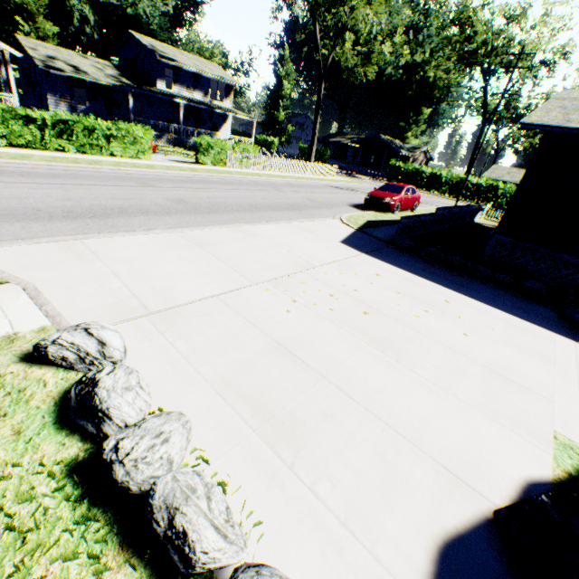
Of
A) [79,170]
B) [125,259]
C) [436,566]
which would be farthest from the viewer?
[79,170]

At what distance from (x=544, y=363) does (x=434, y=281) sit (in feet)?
10.8

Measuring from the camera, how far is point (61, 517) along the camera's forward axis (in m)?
2.10

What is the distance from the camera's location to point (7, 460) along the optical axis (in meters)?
2.38

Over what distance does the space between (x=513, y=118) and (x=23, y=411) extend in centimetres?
6180

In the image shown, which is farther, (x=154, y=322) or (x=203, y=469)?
(x=154, y=322)

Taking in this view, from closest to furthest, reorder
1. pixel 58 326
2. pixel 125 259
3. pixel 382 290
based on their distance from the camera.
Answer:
pixel 58 326 < pixel 125 259 < pixel 382 290

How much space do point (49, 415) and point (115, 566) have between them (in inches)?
60.7

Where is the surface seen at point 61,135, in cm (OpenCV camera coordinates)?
(-1157, -785, 1473)

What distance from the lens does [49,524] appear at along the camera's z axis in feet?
6.59

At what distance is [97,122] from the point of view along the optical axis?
15391 mm

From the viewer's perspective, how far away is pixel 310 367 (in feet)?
13.2

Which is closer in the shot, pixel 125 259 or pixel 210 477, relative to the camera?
pixel 210 477

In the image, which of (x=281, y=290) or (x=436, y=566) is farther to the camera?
(x=281, y=290)

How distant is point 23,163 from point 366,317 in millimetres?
14647

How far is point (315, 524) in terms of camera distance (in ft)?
7.77

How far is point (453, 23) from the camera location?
1575 inches

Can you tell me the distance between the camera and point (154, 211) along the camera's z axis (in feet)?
29.9

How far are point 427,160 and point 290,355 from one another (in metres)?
67.5

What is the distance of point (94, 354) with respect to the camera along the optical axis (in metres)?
3.25

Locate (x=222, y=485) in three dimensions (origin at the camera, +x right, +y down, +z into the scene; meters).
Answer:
(-0.58, 1.68, 2.48)

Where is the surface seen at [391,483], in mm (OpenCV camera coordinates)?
(979, 1867, 2785)

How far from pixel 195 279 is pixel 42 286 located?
91.4 inches
